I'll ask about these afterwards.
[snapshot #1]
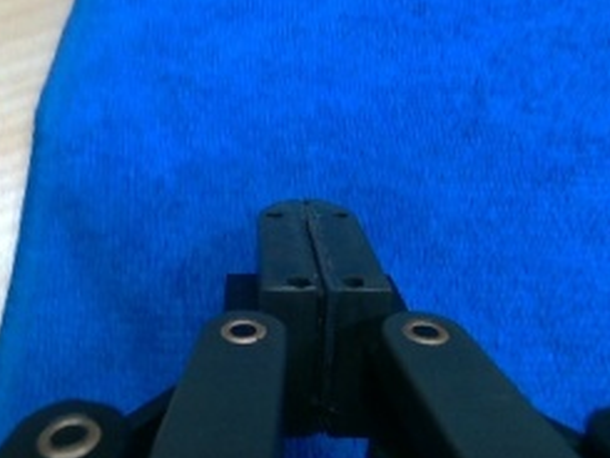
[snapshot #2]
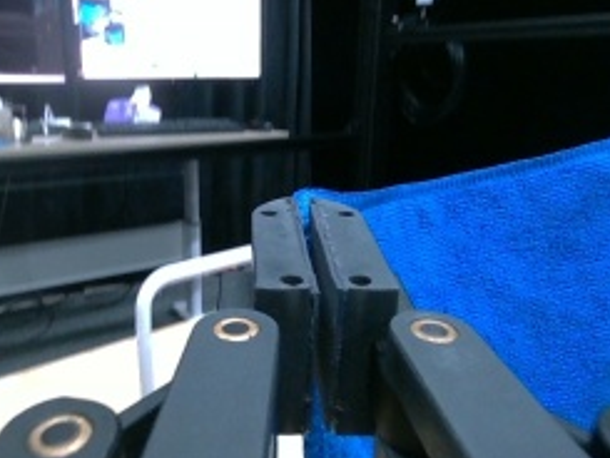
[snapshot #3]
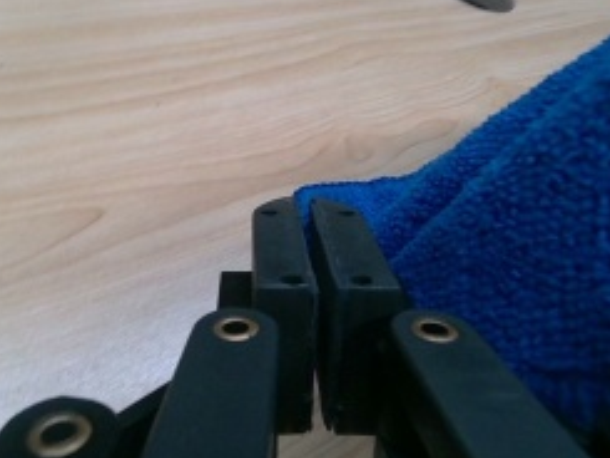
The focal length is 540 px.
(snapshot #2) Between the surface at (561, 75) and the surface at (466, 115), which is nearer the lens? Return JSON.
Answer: {"result": "surface at (561, 75)"}
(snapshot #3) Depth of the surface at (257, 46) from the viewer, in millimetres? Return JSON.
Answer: {"result_mm": 250}
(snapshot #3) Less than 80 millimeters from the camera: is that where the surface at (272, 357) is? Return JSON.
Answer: {"result": true}
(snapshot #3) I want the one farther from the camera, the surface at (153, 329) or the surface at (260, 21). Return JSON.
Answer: {"result": "surface at (260, 21)"}
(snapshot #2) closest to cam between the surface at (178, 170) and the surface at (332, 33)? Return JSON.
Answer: {"result": "surface at (332, 33)"}
